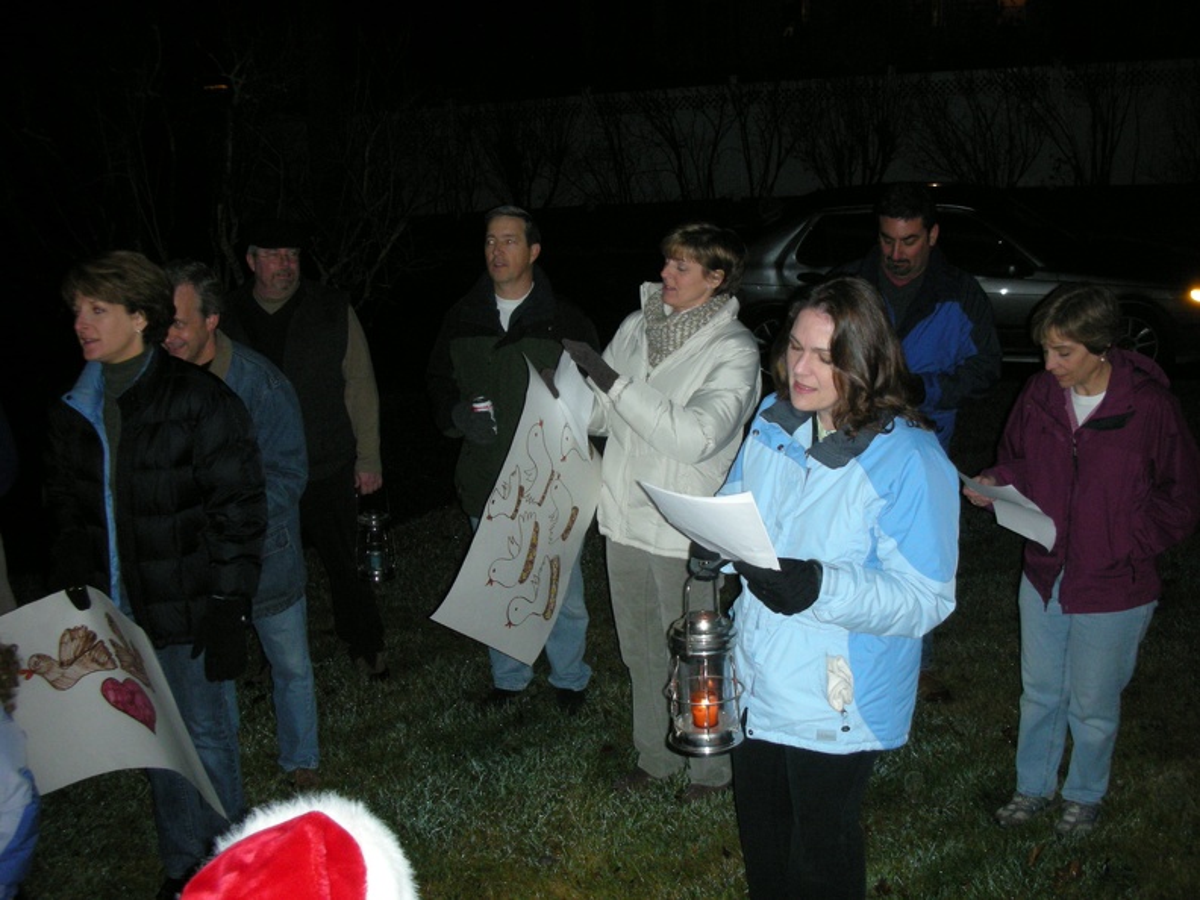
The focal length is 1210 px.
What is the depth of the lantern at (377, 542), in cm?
458.0
